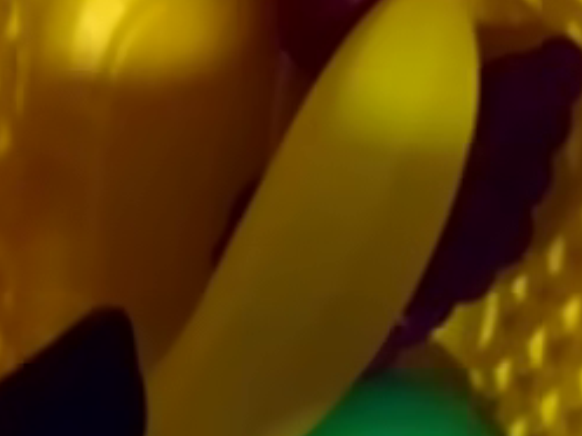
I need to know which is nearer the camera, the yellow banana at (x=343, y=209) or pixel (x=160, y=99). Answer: The yellow banana at (x=343, y=209).
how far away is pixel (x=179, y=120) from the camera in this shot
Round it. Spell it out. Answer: Twenty-four centimetres.
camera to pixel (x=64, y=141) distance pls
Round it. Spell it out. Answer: Twenty-two centimetres.
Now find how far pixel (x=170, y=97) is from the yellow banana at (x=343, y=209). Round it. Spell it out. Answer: Eight centimetres.
